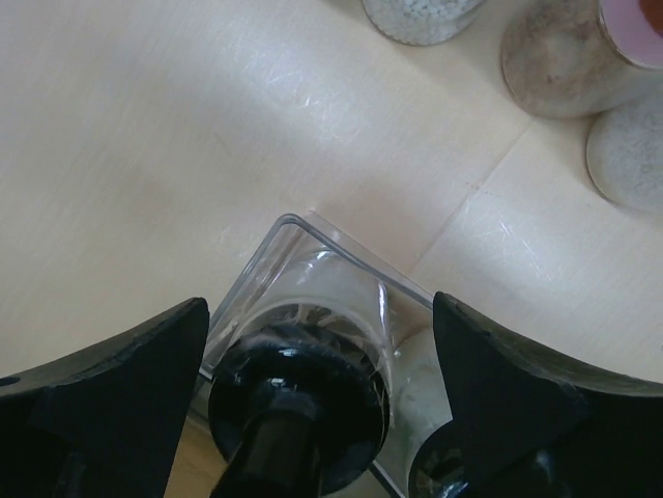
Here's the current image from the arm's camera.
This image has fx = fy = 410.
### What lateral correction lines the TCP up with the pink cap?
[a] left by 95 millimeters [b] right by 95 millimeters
[b]

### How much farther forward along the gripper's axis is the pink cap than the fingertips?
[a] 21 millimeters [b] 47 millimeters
[b]

